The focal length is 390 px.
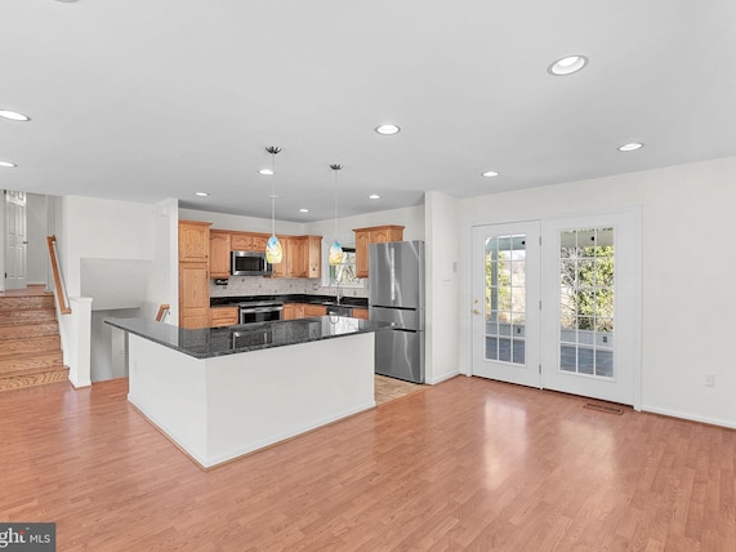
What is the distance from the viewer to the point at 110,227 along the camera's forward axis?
5557 mm

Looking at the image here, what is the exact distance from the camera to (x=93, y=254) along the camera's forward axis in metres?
5.45

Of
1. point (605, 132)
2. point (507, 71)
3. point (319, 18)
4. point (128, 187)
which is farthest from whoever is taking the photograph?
point (128, 187)

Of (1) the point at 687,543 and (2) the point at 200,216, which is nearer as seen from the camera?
(1) the point at 687,543

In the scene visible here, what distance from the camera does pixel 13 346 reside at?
17.1 ft

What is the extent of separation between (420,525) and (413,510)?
0.15 m

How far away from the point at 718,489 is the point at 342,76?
347 cm

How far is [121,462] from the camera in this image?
2.94 meters

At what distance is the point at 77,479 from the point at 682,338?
16.9 feet

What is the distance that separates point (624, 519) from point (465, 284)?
338 cm

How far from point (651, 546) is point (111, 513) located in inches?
117

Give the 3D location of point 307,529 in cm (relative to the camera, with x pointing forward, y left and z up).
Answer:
(217, 33, -140)

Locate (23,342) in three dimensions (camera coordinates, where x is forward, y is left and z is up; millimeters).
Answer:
(5291, 4538, -878)

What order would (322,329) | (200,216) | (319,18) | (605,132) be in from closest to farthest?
(319,18), (605,132), (322,329), (200,216)

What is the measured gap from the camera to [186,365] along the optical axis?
3.12 meters

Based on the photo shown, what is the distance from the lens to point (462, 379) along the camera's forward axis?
5.17m

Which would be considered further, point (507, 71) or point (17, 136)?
point (17, 136)

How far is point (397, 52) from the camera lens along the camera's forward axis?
5.97ft

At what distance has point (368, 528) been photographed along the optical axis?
2169mm

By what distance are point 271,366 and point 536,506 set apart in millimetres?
2149

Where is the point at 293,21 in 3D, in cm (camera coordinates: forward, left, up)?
(161, 30, 104)

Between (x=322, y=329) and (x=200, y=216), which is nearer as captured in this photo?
(x=322, y=329)

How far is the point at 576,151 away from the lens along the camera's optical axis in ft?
10.8
